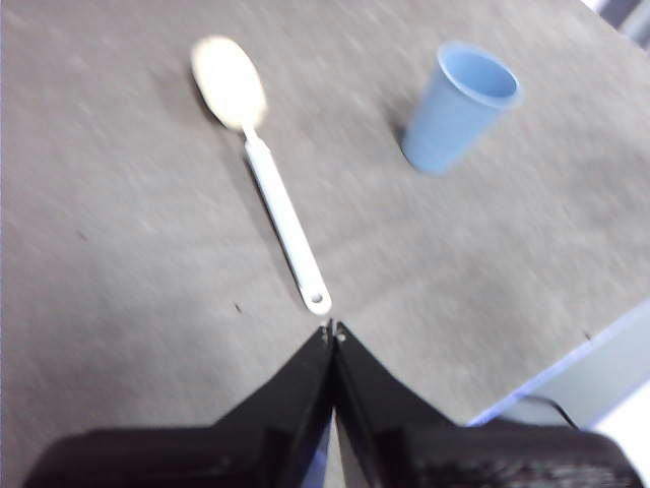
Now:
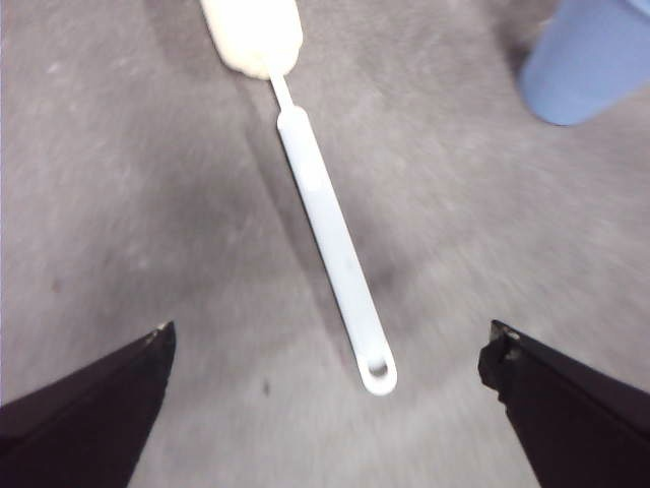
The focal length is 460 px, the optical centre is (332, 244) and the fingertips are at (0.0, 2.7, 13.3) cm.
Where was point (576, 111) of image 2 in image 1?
[439, 161]
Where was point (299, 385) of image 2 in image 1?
[260, 307]
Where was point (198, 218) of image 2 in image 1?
[189, 205]
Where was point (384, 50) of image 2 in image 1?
[314, 121]
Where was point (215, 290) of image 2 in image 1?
[199, 246]
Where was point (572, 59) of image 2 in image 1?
[432, 127]
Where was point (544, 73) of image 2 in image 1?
[417, 138]
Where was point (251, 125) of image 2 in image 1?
[225, 154]
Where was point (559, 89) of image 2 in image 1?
[426, 147]
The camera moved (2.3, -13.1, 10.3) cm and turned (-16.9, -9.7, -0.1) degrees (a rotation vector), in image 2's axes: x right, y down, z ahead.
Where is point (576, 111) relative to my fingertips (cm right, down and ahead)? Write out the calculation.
Same point in image 1: (439, 161)
Lens distortion: small
Without the rotation = (439, 161) rotated by (16.9, 9.7, 0.1) degrees = (543, -2)
Parallax in y = -2 − 111 = -113 px
Pixels from centre = -2 − 244 = -246 px
Depth = (focal length × move down − pixels from centre × move ahead) ÷ parallax = (460 × (-13.1) − (-246) × 10.3) ÷ (-113) = (-6026 − (-2533.8)) ÷ (-113) = -3492.2 ÷ (-113) = 30.9 cm
Right of the camera ≈ 16.2 cm
Down from the camera ≈ -8.9 cm
Offset = (right, down, depth) − fingertips = (16.2, -8.9, 30.9) − (0.0, 2.7, 13.3) = (16.2, -11.6, 17.6) cm
Is that point where the fingertips would close? no
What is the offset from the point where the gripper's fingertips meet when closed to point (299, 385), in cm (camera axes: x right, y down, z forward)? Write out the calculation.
Same point in image 1: (260, 307)
Lens distortion: small
Without the rotation = (260, 307) rotated by (16.9, 9.7, 0.1) degrees = (339, 170)
Parallax in y = 170 − 385 = -215 px
Pixels from centre = 170 − 244 = -74 px
Depth = (focal length × move down − pixels from centre × move ahead) ÷ parallax = (460 × (-13.1) − (-74) × 10.3) ÷ (-215) = (-6026 − (-762.2)) ÷ (-215) = -5263.8 ÷ (-215) = 24.5 cm
Right of the camera = (x − centre x) × depth ÷ focal length = (299 − 332) × 24.5 ÷ 460 = -1.8 cm
Down from the camera = (y − centre y) × depth ÷ focal length = (385 − 244) × 24.5 ÷ 460 = 7.5 cm
Offset = (right, down, depth) − fingertips = (-1.8, 7.5, 24.5) − (0.0, 2.7, 13.3) = (-1.8, 4.8, 11.2) cm
Is that point where the fingertips would close? no
